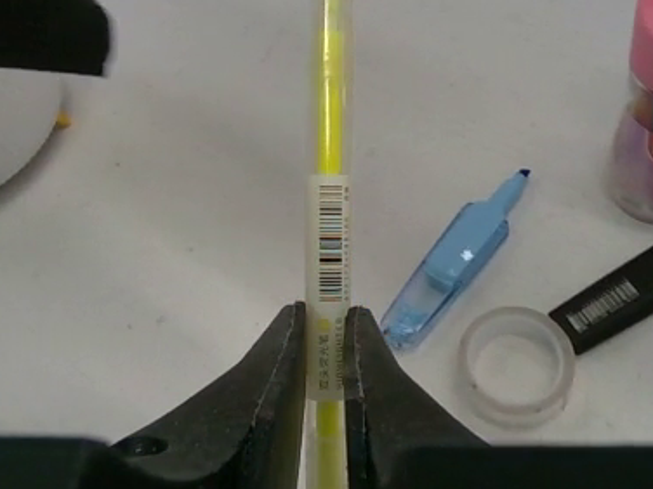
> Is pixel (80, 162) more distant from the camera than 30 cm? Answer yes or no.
Yes
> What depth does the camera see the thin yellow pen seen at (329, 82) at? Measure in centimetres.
~14.6 cm
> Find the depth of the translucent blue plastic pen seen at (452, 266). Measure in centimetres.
~32.9 cm
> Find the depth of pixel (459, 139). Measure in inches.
~15.1 in
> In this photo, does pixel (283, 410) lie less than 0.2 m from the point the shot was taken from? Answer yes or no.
Yes
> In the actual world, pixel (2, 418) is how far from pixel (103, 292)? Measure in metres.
~0.086 m
